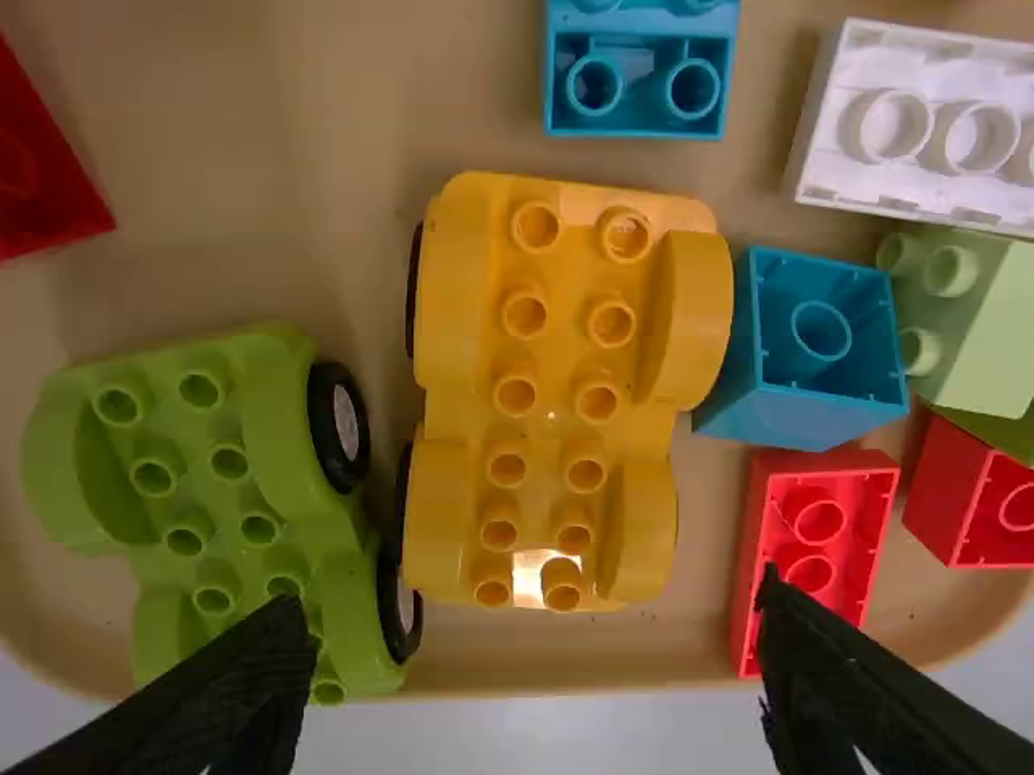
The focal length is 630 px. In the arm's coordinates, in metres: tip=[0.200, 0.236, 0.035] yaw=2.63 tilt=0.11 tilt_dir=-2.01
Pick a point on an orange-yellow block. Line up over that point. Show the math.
Orange-yellow block: pixel (572, 323)
Where the gripper would land: (534, 491)
Offset right in the image ≈ 0.007 m
Offset up in the image ≈ 0.036 m
Image right, in the arm's axes = (cos(yaw), sin(yaw)) = (cos(2.63), sin(2.63)) = (-0.872, 0.490)
Image up, in the arm's axes = (-sin(yaw), cos(yaw)) = (-0.490, -0.872)
Move = offset right * image right + offset up * image up = 0.007 * (-0.872, 0.490) + 0.036 * (-0.490, -0.872) = (-0.024, -0.028) m
Target = tip + move = (0.200, 0.236) + (-0.024, -0.028) = (0.176, 0.208) m
Length of the move = sqrt((-0.024)^2 + (-0.028)^2) = 0.037 m
Already lined up (within 0.02 m)? 0.037 >= 0.02, so no
